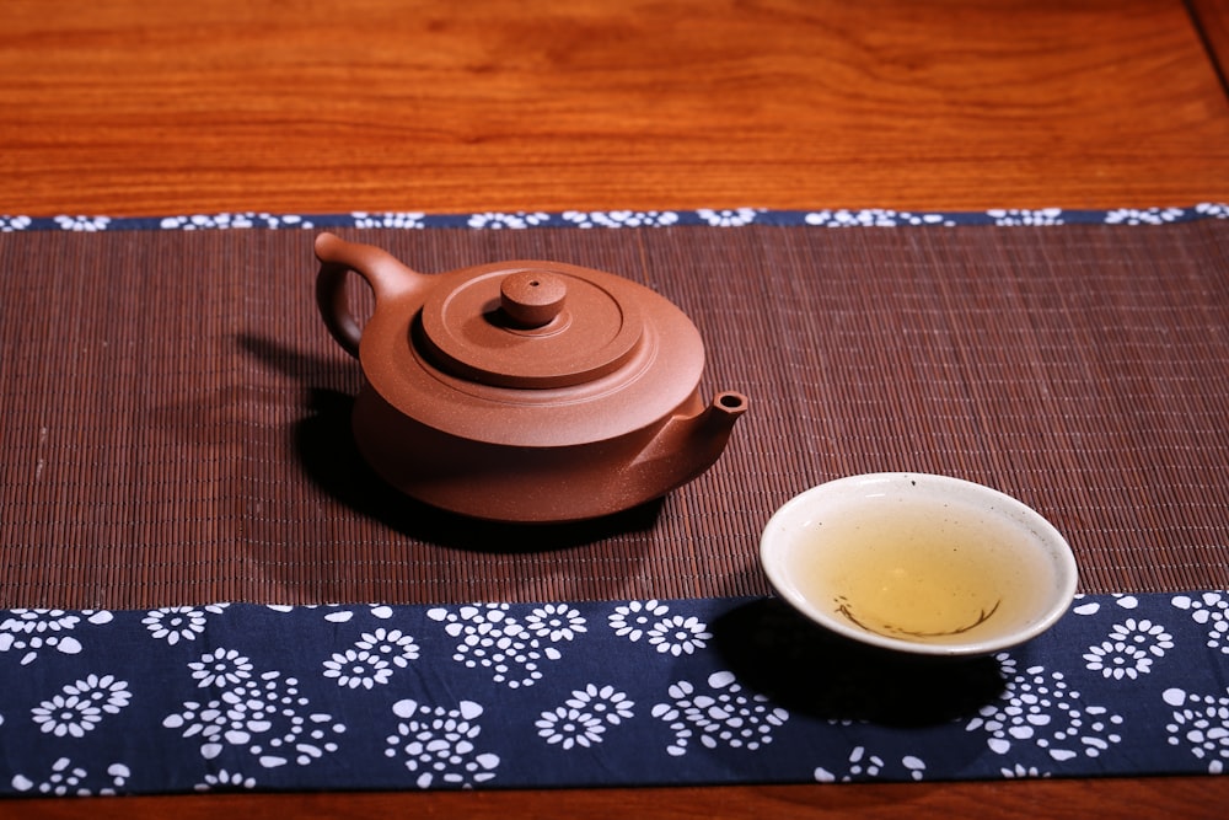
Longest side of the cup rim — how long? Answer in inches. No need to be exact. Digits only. 3
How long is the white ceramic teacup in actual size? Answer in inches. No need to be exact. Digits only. 3
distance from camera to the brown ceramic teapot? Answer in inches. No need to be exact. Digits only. 23
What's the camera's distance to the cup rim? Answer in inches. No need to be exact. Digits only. 23
